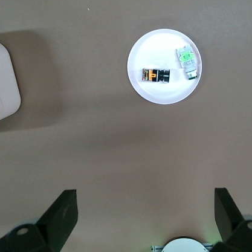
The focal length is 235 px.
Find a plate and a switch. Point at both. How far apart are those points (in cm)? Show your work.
Plate: at (162, 92), depth ≈ 60.3 cm
Switch: at (156, 75), depth ≈ 56.6 cm
Gap across the image ≈ 4.0 cm
Depth gap = 60.3 - 56.6 = 3.7 cm
Straight-line distance = √(gap across the image² + depth gap²) = √(4.0² + 3.7²) = 5.4 cm
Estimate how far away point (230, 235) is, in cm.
10.9
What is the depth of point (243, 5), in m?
0.55
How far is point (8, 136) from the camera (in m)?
0.66
